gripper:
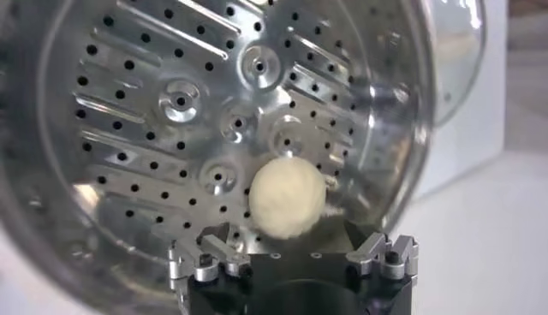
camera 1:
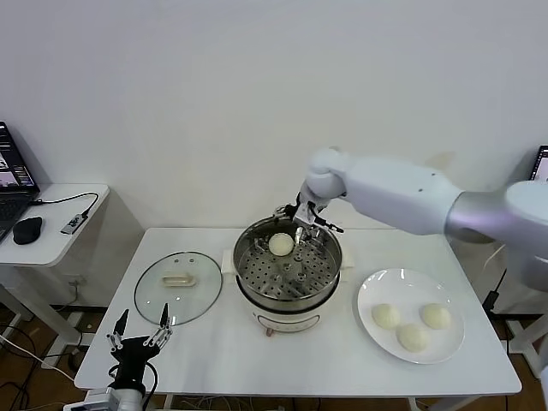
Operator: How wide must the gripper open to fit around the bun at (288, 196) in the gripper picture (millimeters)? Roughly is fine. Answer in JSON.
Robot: {"answer_mm": 70}
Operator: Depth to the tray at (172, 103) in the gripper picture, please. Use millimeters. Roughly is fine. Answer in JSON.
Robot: {"answer_mm": 221}
